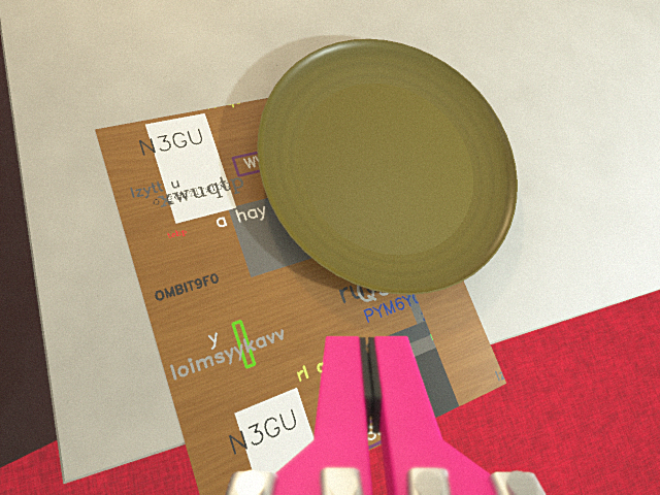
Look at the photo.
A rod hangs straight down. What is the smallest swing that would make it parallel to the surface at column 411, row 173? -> approx. 90 degrees
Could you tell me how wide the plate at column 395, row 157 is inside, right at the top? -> approx. 26 centimetres
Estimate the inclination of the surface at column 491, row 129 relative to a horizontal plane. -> approx. 27 degrees
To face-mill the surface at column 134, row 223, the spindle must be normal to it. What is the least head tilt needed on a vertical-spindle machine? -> approx. 0 degrees
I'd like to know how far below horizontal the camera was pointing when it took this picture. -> approx. 70 degrees
